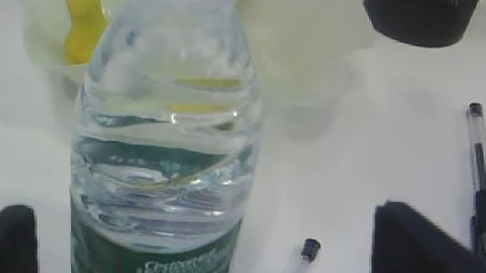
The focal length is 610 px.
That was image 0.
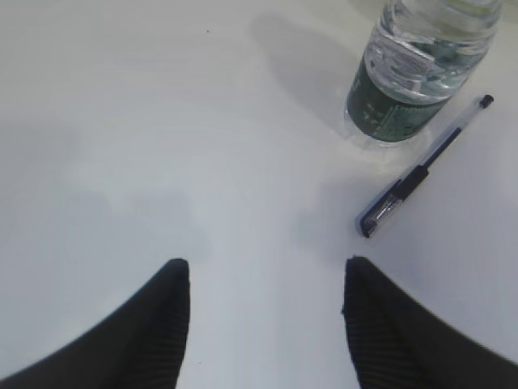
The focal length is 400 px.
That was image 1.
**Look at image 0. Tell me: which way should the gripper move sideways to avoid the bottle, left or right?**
right

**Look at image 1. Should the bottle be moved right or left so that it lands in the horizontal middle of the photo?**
left

